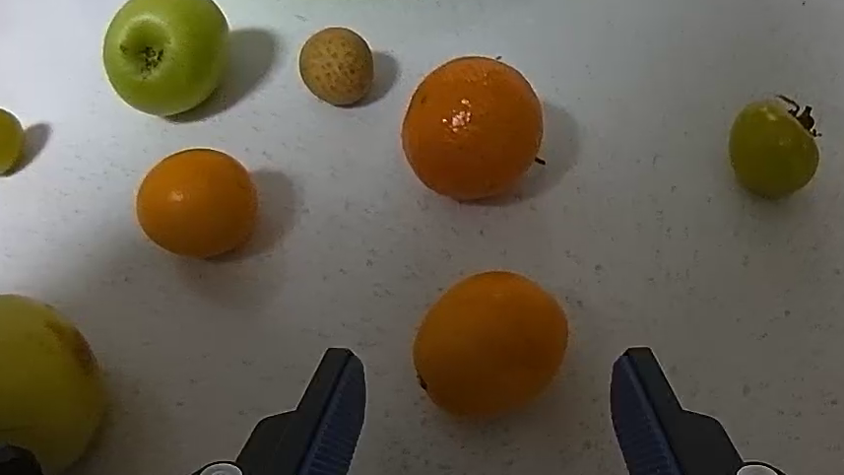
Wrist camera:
- narrower than 84 millimetres, the orange @ (491, 340)? (yes/no)
= yes
- The small dull brownish-yellow fruit @ (333, 60) is how far from the camera, in mm? Roughly is fine. Number only.
= 198
- Quick one: the green apple @ (163, 51) or the orange @ (491, 340), which is farther out from the camera?
= green apple
